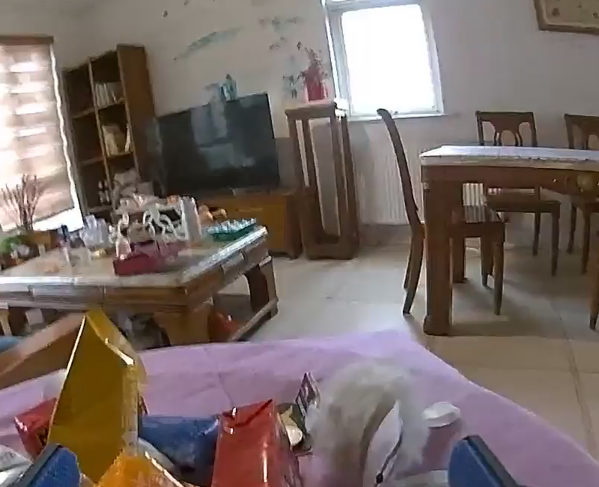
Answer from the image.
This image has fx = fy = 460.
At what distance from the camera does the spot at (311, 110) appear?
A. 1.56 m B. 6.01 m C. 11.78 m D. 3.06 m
D

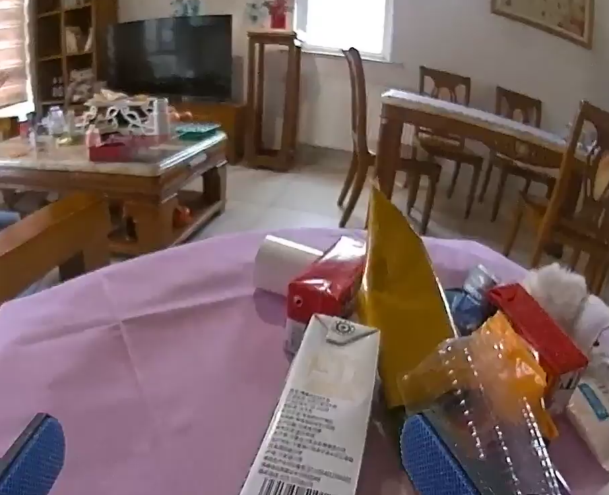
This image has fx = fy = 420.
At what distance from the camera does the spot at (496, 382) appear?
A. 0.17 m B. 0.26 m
A

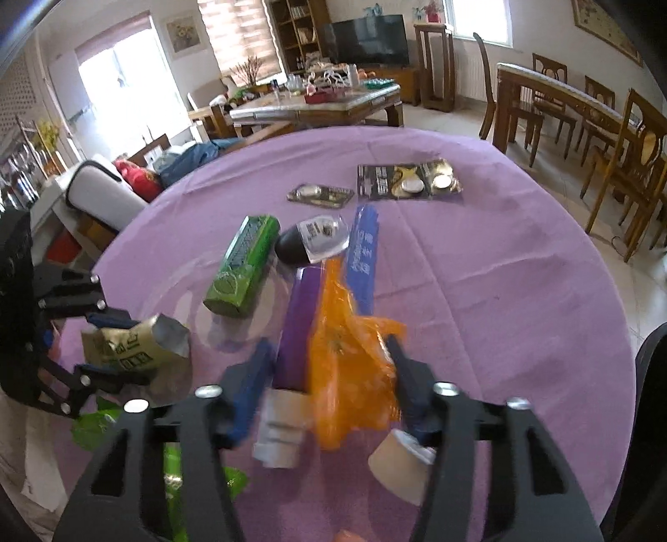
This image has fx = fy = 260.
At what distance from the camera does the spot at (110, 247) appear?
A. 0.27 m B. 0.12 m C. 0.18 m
A

